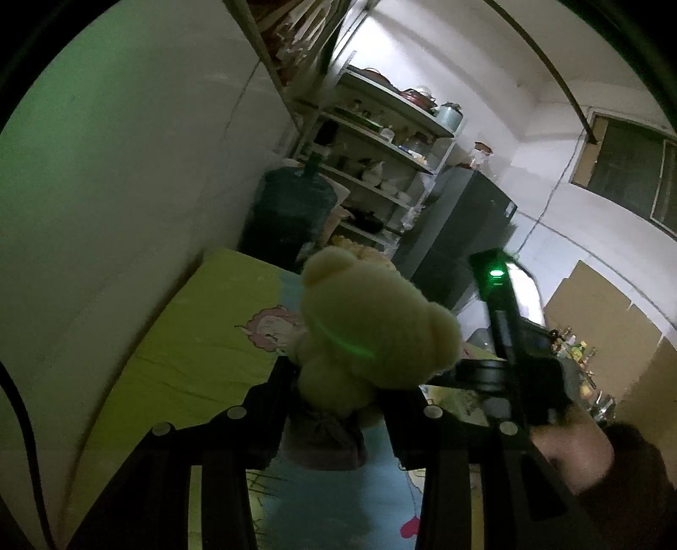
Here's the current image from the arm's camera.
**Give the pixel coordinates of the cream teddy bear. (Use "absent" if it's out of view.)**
[372, 334]

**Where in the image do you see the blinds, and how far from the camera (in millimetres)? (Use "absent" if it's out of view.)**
absent

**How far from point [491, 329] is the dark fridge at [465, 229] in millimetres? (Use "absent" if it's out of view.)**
roughly 1963mm

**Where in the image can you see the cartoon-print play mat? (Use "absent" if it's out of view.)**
[190, 360]

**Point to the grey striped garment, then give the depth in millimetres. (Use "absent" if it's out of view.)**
absent

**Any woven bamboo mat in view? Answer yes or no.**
no

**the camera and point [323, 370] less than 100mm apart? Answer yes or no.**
yes

